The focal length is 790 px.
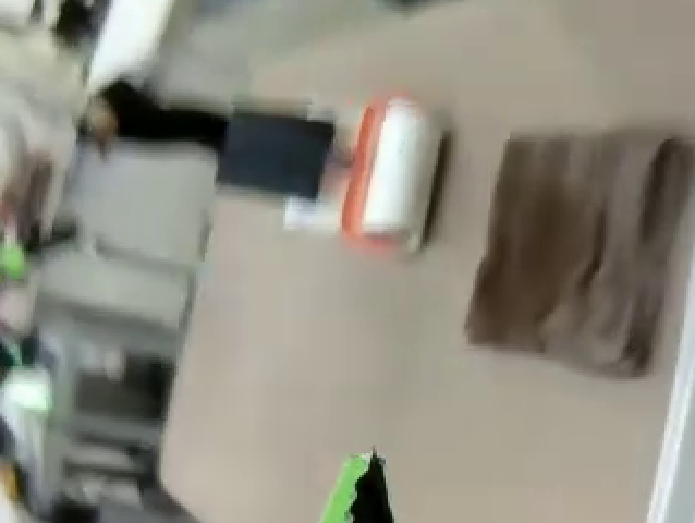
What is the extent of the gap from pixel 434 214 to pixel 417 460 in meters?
0.202

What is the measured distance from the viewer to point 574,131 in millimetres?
541

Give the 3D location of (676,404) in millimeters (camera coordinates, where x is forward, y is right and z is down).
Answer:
(391, 172, 77)

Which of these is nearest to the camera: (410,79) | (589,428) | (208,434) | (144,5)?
(589,428)

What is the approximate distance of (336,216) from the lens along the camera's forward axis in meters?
0.653

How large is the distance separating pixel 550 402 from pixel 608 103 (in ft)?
0.681

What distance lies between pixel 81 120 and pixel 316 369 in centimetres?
183.9

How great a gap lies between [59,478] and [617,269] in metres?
2.092

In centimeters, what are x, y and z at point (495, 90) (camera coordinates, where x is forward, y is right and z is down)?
(62.7, 11.9, -13.9)

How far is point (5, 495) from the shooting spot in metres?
2.190

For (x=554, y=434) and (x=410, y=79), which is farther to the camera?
(x=410, y=79)

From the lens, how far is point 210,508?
87.8 centimetres

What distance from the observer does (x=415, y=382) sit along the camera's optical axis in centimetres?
62.5

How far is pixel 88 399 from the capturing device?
2275mm

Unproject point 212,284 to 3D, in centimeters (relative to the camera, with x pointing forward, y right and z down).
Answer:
(101.2, -17.4, 3.0)

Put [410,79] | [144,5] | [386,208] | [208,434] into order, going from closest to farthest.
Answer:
1. [386,208]
2. [410,79]
3. [208,434]
4. [144,5]

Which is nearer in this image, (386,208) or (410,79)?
(386,208)

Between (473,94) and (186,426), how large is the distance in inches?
22.64

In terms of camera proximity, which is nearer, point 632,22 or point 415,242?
point 632,22

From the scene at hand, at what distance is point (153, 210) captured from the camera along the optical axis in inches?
174.22

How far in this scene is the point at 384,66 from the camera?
0.781 metres

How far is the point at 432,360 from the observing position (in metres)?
0.614

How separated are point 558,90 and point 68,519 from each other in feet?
6.879
